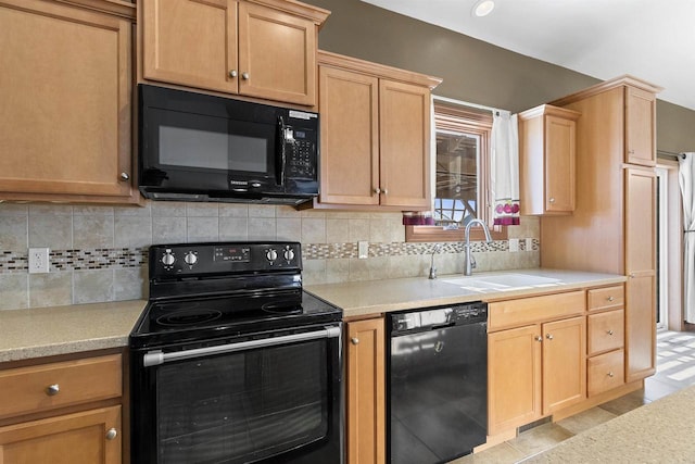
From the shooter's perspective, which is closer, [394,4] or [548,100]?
[394,4]

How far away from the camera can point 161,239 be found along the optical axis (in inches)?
71.2

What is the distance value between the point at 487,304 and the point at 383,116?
119 cm

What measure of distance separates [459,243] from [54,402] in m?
2.45

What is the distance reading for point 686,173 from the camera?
13.4 ft

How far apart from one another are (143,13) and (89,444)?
5.34 ft

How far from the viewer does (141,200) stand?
156 cm

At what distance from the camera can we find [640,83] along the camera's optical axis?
2.62 meters

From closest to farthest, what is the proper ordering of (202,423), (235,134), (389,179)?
(202,423)
(235,134)
(389,179)

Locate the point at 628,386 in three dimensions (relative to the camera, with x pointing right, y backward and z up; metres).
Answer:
(2.14, -2.70, -1.18)

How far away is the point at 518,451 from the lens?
2.02m

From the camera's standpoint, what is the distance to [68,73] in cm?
139

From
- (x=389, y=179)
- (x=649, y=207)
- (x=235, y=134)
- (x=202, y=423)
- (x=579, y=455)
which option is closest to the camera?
(x=579, y=455)

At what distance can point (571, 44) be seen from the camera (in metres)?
2.99

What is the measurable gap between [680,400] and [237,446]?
131 centimetres

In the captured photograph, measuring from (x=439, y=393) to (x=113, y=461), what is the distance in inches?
53.9

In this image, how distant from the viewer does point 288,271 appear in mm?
1985

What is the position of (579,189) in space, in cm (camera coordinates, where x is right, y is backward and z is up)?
(188, -287, 34)

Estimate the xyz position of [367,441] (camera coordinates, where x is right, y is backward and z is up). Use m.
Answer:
(0.09, -1.61, -0.95)

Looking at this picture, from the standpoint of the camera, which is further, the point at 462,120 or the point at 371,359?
the point at 462,120

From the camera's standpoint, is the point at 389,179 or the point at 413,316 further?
the point at 389,179

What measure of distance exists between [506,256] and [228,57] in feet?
8.25

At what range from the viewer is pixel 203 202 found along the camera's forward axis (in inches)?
74.2
